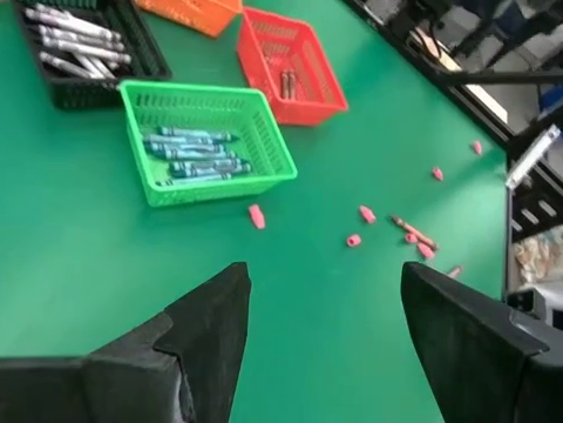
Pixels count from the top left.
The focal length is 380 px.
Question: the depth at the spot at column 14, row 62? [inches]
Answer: roughly 14.4 in

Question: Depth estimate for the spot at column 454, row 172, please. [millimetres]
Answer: roughly 687 mm

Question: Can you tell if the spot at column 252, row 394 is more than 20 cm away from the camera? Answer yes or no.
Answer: yes

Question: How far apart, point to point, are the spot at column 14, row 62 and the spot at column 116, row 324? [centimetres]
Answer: roughly 26.8 cm

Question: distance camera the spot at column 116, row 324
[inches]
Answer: roughly 12.1 in

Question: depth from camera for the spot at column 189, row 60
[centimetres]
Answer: roughly 48.3 cm

